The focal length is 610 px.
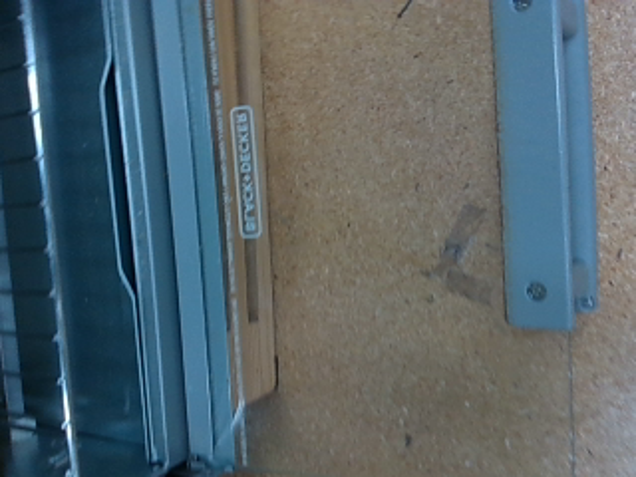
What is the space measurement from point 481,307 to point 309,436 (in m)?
0.129

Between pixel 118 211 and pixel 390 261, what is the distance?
0.446 feet

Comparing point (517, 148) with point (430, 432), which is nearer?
point (517, 148)

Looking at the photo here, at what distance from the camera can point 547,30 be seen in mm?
209

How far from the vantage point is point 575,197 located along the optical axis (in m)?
0.244

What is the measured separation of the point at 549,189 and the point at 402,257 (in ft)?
0.352

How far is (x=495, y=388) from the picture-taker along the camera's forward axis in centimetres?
29.3

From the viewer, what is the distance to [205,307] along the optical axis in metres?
0.288

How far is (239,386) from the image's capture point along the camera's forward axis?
293 millimetres

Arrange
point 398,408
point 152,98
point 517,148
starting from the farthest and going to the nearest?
point 398,408, point 152,98, point 517,148

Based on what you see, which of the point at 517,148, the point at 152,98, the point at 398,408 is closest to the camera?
the point at 517,148

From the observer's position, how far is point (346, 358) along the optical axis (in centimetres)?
33.2

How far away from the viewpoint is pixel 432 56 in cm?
29.3

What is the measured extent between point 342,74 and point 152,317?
0.155 m

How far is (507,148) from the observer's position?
220mm

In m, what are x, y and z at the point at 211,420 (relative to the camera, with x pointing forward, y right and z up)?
(0.291, -0.056, -0.087)

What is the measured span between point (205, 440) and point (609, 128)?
0.230m

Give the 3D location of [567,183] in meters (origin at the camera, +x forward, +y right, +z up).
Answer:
(0.213, 0.083, 0.019)

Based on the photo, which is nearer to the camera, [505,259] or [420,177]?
[505,259]

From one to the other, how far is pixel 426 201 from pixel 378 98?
58 mm

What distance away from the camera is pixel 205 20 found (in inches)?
11.09

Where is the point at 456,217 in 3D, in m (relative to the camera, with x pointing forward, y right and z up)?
(0.295, 0.062, 0.010)
